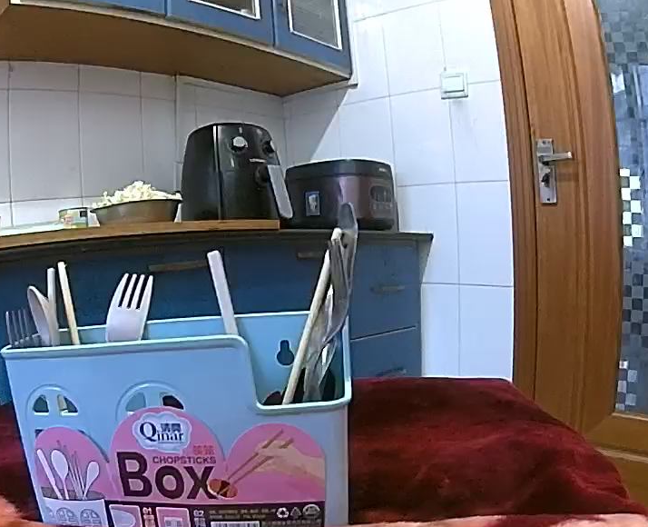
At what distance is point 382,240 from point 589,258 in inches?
21.86

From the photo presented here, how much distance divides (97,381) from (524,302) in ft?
4.542

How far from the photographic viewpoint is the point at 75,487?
0.266 meters

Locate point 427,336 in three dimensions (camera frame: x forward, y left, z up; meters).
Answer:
(1.666, -0.313, -0.214)

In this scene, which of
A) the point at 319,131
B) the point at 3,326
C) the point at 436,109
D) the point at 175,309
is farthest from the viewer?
the point at 319,131

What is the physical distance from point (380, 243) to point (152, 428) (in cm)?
124.9

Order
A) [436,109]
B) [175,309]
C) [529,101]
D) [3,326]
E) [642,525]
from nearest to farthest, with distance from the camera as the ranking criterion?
[642,525] → [3,326] → [175,309] → [529,101] → [436,109]

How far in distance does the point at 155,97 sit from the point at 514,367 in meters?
1.272

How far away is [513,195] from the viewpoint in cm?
148.5

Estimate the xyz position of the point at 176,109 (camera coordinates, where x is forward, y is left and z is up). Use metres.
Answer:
(1.591, 0.421, 0.479)

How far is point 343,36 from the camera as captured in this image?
5.714 ft

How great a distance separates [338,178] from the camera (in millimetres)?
1533

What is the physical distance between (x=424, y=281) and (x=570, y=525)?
1.442 metres

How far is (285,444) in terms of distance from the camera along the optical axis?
0.263 metres

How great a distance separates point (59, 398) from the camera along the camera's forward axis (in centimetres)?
26.5

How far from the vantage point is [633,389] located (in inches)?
50.99

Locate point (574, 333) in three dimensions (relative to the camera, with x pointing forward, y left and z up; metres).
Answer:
(1.389, -0.675, -0.154)

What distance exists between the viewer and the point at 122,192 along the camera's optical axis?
114.8cm

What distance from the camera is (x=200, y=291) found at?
0.997 meters

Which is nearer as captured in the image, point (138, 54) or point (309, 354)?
point (309, 354)

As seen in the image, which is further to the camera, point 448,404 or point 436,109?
point 436,109

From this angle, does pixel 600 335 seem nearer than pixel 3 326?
No

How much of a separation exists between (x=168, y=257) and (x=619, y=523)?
0.833m
